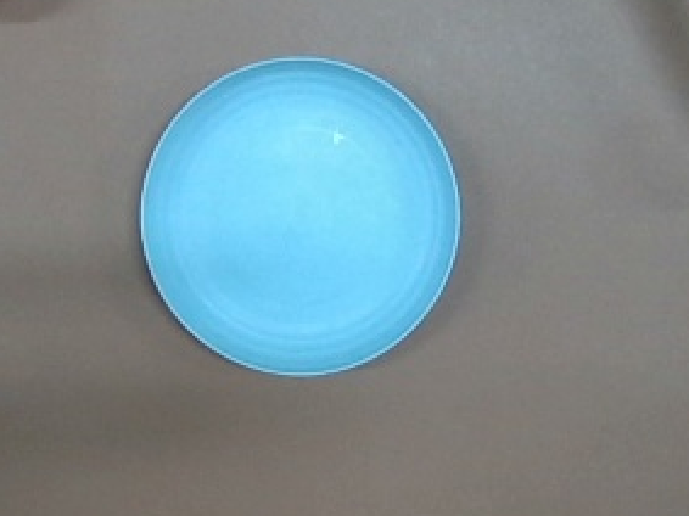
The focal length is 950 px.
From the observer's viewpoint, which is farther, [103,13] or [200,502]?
[200,502]

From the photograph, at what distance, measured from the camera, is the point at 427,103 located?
0.606 meters

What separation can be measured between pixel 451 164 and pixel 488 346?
0.404 feet

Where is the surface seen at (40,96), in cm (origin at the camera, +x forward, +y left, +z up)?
(59.6, 19.5, 10.3)

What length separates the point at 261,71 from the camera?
595 millimetres

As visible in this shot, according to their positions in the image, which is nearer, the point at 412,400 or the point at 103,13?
the point at 103,13

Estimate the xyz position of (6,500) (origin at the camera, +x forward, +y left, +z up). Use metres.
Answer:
(0.630, 0.232, -0.166)

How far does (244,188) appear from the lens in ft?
1.993

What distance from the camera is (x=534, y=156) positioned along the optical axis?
61.2cm

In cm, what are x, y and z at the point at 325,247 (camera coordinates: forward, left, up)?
(61.3, 1.3, 0.7)

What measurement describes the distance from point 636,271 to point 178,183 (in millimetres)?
303

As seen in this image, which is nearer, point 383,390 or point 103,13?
point 103,13

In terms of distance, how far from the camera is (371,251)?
61.5 centimetres

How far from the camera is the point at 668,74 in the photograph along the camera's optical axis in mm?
608

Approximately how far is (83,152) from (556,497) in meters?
0.390

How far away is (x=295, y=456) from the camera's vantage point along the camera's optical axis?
63.3 cm

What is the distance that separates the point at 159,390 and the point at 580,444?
285 millimetres

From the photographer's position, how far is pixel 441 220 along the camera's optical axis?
0.611 meters

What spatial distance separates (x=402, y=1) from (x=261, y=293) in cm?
20.6

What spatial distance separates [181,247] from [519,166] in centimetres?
22.4

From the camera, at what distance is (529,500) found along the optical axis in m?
0.643
